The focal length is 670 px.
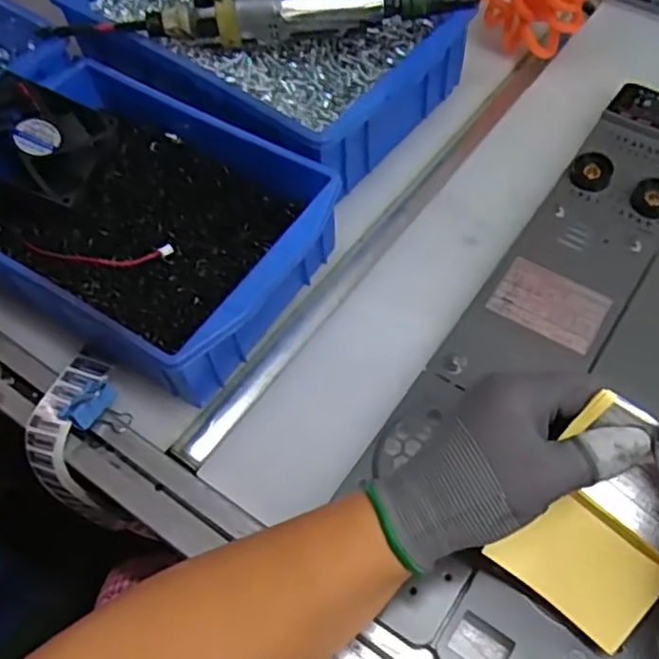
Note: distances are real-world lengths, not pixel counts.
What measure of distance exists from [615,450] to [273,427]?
21.9cm

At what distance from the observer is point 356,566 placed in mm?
318

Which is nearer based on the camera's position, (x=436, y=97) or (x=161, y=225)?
(x=161, y=225)

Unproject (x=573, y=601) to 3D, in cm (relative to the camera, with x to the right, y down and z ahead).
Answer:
(12.9, 14.4, 34.2)

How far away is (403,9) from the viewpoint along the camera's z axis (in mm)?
502

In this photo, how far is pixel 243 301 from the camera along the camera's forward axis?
1.344 ft

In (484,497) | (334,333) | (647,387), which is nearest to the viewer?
(484,497)

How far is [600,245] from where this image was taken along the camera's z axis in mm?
482

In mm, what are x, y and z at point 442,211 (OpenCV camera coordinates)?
(91, -94, 529)

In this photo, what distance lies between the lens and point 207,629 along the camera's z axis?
12.43 inches

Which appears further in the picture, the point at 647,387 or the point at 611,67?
the point at 611,67

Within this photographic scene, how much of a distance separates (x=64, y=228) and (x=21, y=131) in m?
0.066

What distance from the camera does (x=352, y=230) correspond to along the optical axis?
0.533m

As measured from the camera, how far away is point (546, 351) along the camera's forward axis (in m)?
0.442

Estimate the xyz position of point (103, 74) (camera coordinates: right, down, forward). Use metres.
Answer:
(-0.167, -0.190, 0.516)

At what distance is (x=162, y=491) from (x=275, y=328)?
136mm

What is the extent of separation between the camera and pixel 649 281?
462 millimetres

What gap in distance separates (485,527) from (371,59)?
39.3 centimetres

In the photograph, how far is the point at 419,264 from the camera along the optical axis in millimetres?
503

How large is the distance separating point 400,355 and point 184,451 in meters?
0.159

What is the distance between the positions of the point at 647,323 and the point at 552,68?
273mm

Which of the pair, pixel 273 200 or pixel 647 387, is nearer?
pixel 647 387

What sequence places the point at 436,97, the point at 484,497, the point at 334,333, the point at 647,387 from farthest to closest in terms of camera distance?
the point at 436,97, the point at 334,333, the point at 647,387, the point at 484,497
